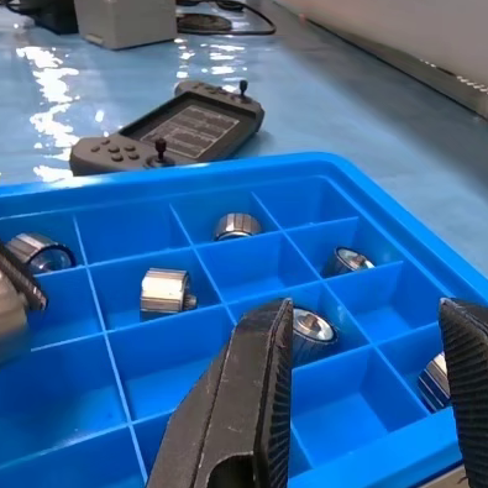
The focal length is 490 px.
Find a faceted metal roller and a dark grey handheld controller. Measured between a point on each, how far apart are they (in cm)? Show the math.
Faceted metal roller: pixel (234, 226), depth ≈ 29.7 cm
Dark grey handheld controller: pixel (203, 125), depth ≈ 45.4 cm
Gap in the image plane ≈ 12.1 cm
Depth gap = 45.4 - 29.7 = 15.7 cm
Distance = √(gap in the image plane² + depth gap²) = √(12.1² + 15.7²) = 19.8 cm
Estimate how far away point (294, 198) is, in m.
0.342
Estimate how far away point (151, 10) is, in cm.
69.7
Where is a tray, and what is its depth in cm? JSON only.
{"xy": [9, 449], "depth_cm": 19.8}
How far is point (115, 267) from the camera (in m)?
0.251
